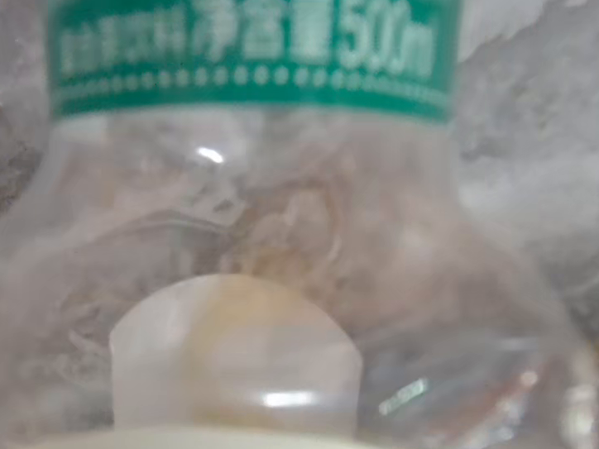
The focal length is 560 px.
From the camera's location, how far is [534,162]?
0.290ft

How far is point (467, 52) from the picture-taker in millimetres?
88

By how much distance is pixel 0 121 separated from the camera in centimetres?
9.8

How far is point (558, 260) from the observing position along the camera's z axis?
0.290 ft

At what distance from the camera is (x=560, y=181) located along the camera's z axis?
0.088m

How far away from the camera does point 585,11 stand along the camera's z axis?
0.087m

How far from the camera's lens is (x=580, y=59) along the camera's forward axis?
87 millimetres

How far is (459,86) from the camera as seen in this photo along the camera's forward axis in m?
0.089

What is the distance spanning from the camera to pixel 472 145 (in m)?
0.089
